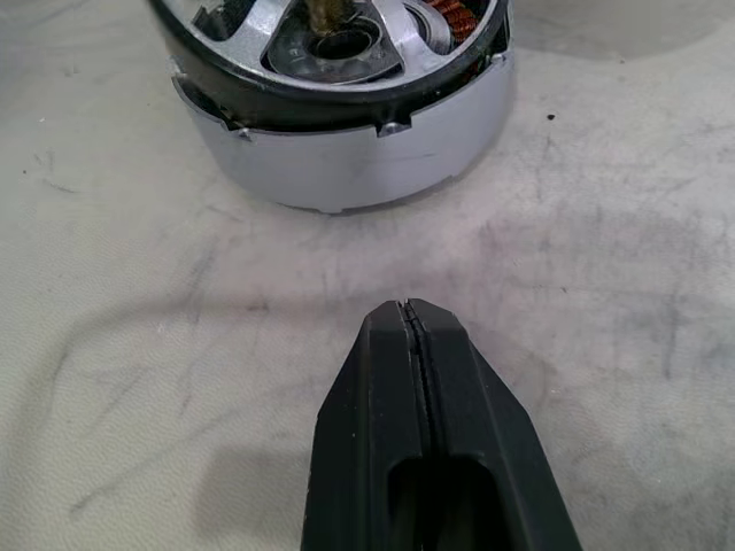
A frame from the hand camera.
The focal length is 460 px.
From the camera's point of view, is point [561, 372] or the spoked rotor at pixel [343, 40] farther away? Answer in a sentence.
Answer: Of the spoked rotor at pixel [343, 40] and point [561, 372], the one with the larger depth is the spoked rotor at pixel [343, 40].
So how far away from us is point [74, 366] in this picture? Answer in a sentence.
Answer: In camera coordinates, point [74, 366] has a depth of 107 mm.
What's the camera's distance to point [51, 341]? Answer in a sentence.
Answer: Seen from the camera, point [51, 341] lies at a depth of 112 mm.
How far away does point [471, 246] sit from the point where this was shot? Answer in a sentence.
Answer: Point [471, 246] has a depth from the camera of 110 mm.
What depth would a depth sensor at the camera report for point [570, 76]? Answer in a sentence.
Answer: The z-distance from the camera to point [570, 76] is 138 mm.
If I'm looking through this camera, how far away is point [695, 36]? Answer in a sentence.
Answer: Point [695, 36] sits 140 mm from the camera.
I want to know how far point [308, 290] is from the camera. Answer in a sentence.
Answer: Relative to the camera, point [308, 290] sits at a depth of 109 mm.
